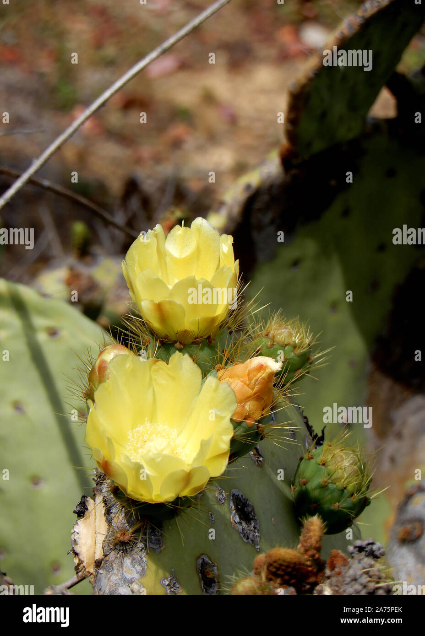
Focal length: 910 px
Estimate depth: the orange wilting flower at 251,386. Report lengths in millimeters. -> 424
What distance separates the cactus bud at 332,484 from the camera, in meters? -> 0.488
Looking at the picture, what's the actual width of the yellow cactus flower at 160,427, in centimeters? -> 6.7
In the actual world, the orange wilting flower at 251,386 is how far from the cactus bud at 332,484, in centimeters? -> 9.8
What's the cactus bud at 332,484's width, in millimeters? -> 40
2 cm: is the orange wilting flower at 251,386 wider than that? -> yes
